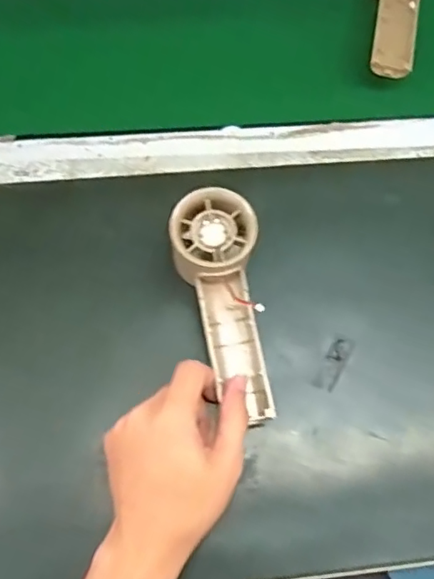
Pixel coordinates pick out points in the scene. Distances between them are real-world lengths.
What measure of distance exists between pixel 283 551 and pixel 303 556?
1.3 centimetres

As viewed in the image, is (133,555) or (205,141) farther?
(205,141)

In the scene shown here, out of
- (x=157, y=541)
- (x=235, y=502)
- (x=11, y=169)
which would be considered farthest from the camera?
(x=11, y=169)

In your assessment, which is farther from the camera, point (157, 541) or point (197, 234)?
point (197, 234)

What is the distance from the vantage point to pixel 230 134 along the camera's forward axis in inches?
18.65

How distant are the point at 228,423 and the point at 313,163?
23.2 centimetres

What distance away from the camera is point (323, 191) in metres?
0.453

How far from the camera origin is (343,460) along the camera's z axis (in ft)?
1.277

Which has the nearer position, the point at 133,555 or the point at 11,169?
the point at 133,555

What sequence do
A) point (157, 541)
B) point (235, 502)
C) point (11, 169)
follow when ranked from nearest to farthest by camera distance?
point (157, 541), point (235, 502), point (11, 169)

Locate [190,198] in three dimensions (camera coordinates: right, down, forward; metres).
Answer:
(-0.017, -0.061, 0.384)

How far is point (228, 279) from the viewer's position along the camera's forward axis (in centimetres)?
39.2

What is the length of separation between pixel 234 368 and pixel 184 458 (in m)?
0.080

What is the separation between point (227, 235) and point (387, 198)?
0.154 metres

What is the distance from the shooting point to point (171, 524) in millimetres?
316

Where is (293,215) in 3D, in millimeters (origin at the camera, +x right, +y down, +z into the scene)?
(62, -58, 449)

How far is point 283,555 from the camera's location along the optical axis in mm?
370

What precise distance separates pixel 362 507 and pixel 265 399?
0.331ft

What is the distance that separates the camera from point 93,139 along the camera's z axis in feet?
1.526

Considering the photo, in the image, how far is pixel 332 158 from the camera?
46.8cm

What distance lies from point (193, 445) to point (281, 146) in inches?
10.36

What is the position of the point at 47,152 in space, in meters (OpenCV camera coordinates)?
(-0.134, -0.109, 0.457)

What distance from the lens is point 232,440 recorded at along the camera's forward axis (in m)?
0.343
